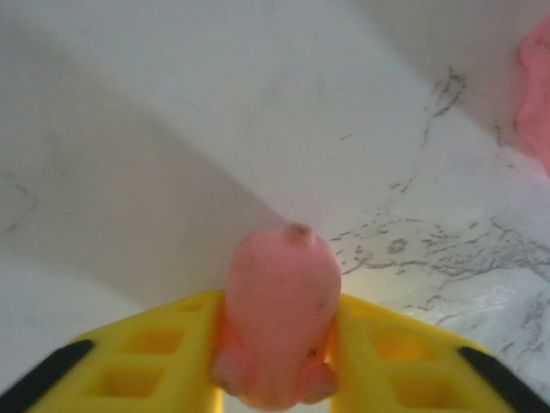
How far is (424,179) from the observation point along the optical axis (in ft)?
0.309

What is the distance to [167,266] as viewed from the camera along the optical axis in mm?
94

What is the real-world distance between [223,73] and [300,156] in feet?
0.098

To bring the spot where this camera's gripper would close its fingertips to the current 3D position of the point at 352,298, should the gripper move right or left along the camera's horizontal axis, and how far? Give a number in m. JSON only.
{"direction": "right", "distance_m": 0.019}

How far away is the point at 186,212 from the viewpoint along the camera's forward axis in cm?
9.2

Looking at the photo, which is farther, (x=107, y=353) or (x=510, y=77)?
(x=510, y=77)

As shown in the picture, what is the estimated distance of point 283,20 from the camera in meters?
0.088

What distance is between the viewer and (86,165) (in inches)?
3.54

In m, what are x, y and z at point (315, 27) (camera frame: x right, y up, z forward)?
(0.011, 0.047, 0.088)

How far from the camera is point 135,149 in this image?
3.54 inches

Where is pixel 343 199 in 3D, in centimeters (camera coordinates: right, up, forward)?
(1.9, 0.2, 9.4)

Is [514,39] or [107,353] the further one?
[514,39]

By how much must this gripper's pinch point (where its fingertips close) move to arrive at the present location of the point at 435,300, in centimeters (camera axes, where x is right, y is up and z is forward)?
(4.6, 0.2, 0.3)

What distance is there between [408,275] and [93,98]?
100mm

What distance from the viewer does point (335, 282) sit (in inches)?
3.09

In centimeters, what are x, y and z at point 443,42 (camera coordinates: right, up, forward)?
(4.6, 4.4, 9.0)

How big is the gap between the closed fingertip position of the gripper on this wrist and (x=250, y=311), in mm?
22

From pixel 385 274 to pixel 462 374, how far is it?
1.63 inches

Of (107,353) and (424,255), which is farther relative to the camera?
(424,255)

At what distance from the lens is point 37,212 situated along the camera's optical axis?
0.091 m

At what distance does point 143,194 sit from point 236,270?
0.035 metres

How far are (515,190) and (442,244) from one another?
2.6 cm

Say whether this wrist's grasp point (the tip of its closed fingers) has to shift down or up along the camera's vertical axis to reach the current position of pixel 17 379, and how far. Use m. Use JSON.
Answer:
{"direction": "down", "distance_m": 0.020}

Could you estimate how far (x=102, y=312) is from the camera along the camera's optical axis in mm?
95

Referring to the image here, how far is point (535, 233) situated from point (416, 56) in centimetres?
6.2
